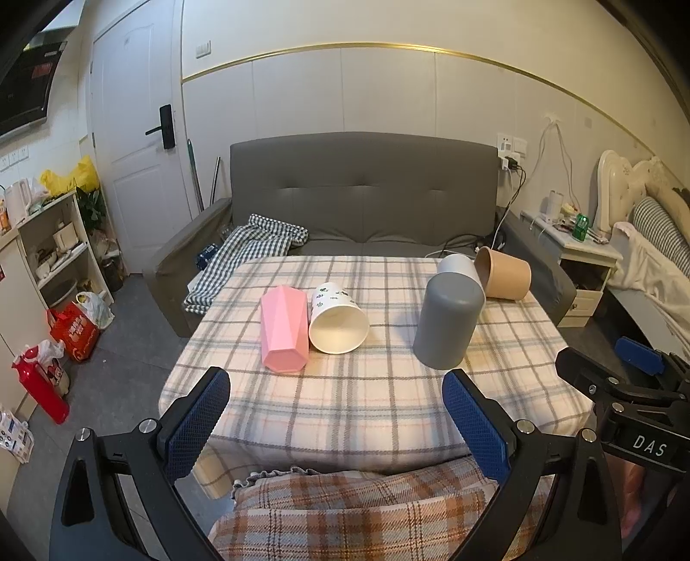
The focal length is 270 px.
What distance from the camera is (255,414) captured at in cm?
25.7

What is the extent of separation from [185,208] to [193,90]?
66.6 centimetres

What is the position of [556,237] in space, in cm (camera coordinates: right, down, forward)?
(90.1, -23.9, 78.3)

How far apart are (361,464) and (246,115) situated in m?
1.30

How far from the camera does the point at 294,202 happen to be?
1.05m

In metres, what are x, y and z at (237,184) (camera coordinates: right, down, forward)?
(-0.430, -0.489, 1.045)

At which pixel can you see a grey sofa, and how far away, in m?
(362, 207), 1.019 m

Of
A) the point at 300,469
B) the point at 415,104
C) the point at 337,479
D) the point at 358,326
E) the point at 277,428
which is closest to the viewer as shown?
the point at 337,479

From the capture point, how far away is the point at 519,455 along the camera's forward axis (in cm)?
5.0

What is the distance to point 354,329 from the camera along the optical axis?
0.33 meters

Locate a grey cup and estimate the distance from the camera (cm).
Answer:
(449, 322), 26.0 cm

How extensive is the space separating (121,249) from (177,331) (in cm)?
127.4

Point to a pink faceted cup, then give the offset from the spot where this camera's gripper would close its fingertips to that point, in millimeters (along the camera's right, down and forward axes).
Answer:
(283, 328), offset (-58, 2, 162)

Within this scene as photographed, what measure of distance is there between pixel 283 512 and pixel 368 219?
40.40 inches

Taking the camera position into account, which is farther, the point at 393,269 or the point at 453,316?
the point at 393,269

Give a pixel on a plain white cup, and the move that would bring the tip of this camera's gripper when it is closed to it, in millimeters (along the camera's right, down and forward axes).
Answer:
(457, 266), offset (187, -80, 242)

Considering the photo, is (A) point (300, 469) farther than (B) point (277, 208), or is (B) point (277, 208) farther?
(B) point (277, 208)

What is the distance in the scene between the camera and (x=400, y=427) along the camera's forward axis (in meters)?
0.24

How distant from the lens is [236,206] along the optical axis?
3.565ft

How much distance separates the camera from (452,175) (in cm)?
90.8

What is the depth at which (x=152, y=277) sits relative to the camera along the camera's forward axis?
0.71m

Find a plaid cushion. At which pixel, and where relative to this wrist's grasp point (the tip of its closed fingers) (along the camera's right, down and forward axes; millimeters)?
(358, 514), offset (15, 101, -7)

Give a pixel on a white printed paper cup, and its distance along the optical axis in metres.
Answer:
[339, 317], 0.316 metres
